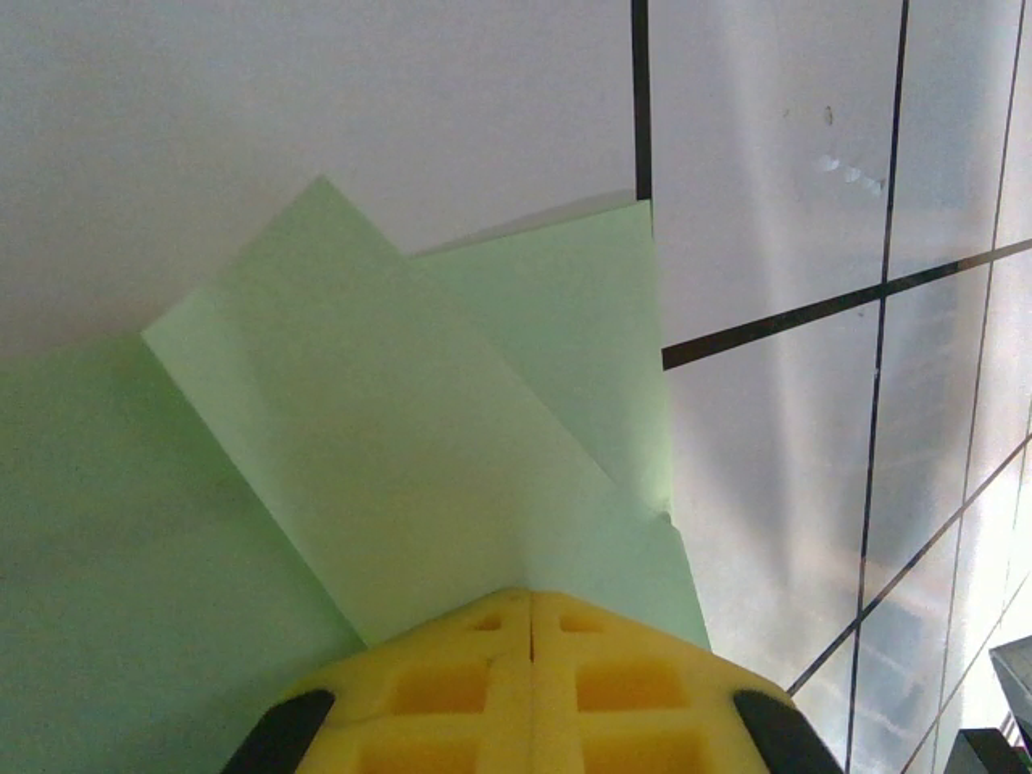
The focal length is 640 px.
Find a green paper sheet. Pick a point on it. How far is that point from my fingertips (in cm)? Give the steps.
Where the fingertips would meet: pixel (522, 622), depth ≈ 9.4 cm
Green paper sheet: pixel (424, 482), depth ≈ 7.9 cm
Ahead = object depth - fingertip depth = 7.9 - 9.4 = -1.5 cm
Right of the fingertips ≈ -1.2 cm
Down from the fingertips ≈ -2.3 cm
Distance = sqrt(ahead^2 + right^2 + down^2) = sqrt((-1.5)^2 + (-1.2)^2 + (-2.3)^2) = 3.0 cm
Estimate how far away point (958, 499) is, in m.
0.249
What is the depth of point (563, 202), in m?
0.088
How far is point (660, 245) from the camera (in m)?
0.103
